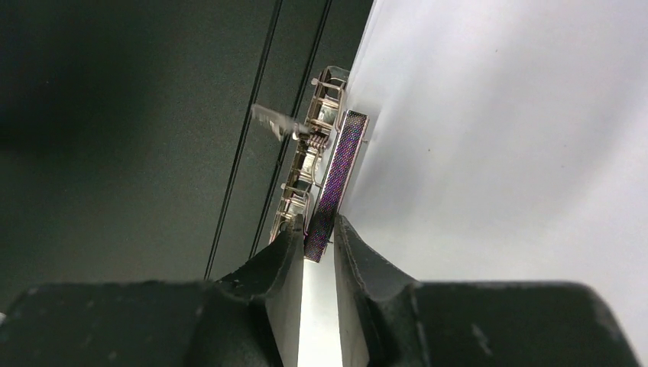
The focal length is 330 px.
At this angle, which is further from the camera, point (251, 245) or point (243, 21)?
point (251, 245)

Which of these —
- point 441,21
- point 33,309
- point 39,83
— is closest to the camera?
point 33,309

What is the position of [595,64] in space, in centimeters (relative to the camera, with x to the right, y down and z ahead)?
(10.7, -4.7, 12.8)

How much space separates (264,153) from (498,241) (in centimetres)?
11.6

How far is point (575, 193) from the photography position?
140mm

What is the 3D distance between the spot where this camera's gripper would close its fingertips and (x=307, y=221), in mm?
8

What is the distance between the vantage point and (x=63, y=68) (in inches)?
6.38

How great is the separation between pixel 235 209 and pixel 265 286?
0.099m

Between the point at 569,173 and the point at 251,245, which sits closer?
the point at 569,173

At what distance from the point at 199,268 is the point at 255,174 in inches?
2.50

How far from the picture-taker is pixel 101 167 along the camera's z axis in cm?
17.2

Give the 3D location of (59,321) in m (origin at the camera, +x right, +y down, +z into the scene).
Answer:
(-0.025, 0.013, 0.031)

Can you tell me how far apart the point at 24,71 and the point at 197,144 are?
9.7 centimetres

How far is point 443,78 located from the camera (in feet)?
0.446

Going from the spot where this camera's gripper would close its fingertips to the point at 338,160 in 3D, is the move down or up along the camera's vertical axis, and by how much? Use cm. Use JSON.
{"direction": "up", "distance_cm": 2.8}

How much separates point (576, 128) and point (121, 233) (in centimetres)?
22.6

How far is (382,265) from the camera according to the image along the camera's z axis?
89mm

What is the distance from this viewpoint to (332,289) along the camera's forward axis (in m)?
0.167

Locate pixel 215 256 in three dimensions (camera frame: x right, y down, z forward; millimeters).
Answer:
(-57, 38, 175)

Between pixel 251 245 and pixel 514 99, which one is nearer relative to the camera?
pixel 514 99

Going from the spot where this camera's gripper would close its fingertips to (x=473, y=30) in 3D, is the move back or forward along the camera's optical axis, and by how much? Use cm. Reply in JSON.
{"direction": "back", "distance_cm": 1.9}

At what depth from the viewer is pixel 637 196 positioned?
5.37 inches

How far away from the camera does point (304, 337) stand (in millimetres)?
176

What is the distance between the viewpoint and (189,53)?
0.151 metres

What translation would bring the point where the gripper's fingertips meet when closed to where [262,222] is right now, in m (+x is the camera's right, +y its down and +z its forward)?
(-0.029, 0.002, 0.016)

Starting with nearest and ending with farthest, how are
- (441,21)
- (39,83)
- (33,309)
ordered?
(33,309)
(441,21)
(39,83)

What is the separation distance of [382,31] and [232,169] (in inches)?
3.62
